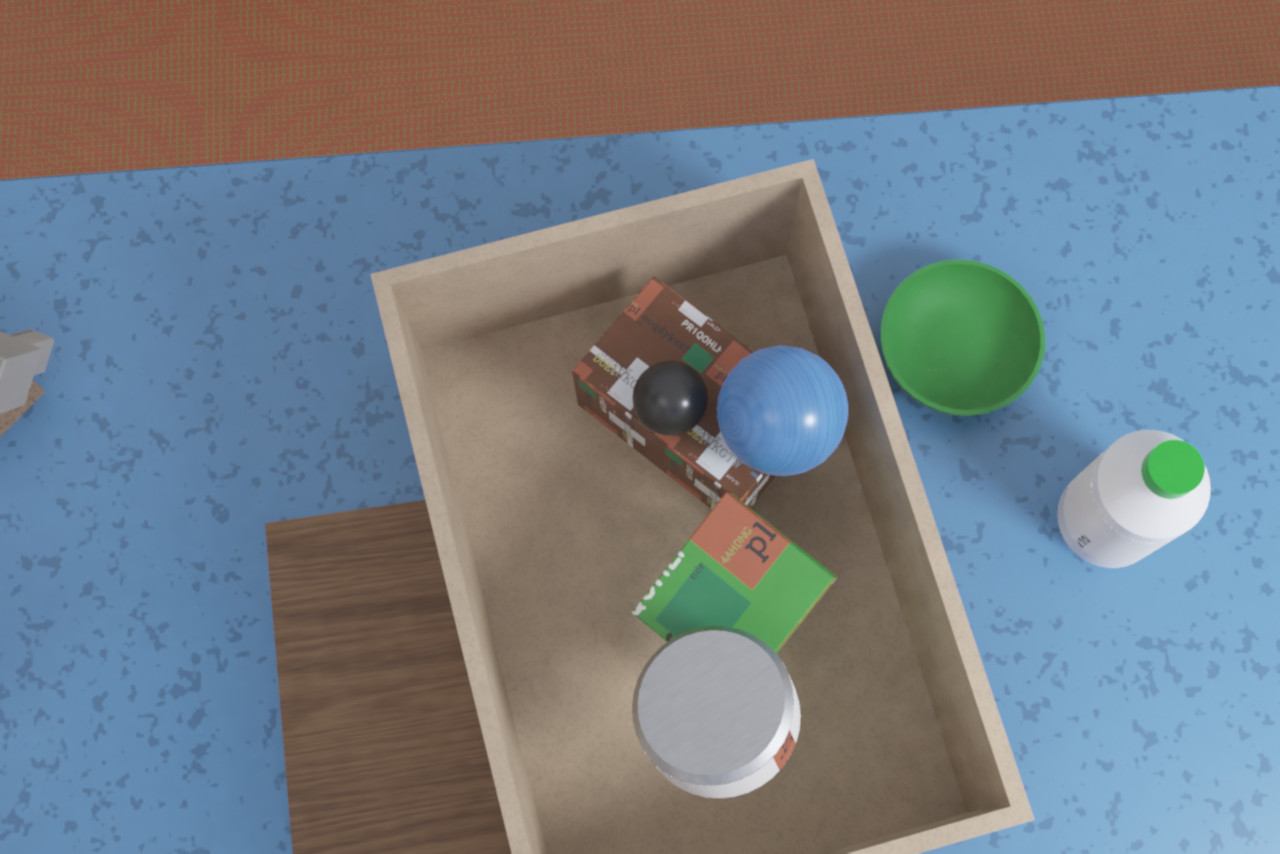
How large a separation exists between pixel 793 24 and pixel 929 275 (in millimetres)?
1005

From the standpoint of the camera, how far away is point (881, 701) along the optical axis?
0.913 meters

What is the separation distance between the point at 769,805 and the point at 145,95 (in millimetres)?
1342

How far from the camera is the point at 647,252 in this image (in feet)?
3.021

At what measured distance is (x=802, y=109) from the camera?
185.7 centimetres

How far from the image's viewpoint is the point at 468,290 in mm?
901

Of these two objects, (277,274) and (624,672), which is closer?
(624,672)

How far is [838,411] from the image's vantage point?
82.9cm

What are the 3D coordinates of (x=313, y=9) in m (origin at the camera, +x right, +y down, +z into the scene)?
(-0.404, -0.516, 1.902)

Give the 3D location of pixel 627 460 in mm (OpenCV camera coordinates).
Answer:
(-8, 21, 954)

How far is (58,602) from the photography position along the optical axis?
93.9 centimetres

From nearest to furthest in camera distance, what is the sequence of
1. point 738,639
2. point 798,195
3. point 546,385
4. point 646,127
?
point 738,639 < point 798,195 < point 546,385 < point 646,127

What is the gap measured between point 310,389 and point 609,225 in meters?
0.236

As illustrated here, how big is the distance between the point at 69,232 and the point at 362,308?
202 mm

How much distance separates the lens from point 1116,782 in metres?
0.903

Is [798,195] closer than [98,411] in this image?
Yes

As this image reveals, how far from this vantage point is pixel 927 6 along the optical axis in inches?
74.51
